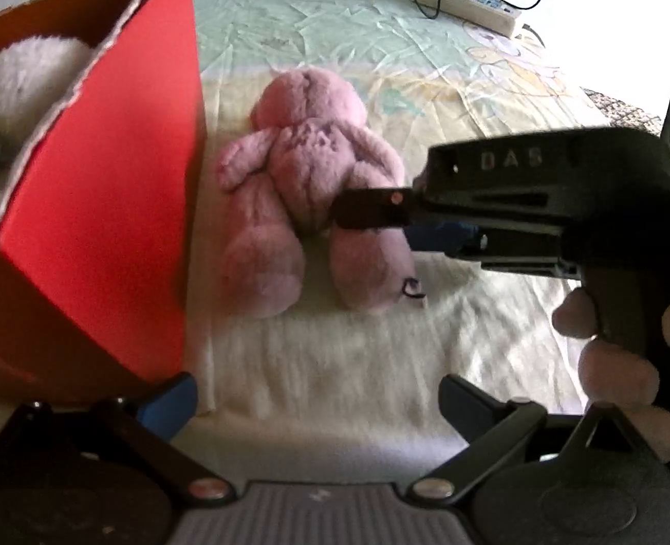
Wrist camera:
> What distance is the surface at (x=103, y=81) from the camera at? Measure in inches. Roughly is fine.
3
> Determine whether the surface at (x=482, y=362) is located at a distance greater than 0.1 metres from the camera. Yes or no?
Yes
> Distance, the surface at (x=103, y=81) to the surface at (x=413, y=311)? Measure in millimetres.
164
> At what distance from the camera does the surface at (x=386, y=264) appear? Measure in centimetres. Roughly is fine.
16
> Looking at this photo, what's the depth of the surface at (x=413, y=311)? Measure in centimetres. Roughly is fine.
19
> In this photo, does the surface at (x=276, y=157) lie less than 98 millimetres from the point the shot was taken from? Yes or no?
No
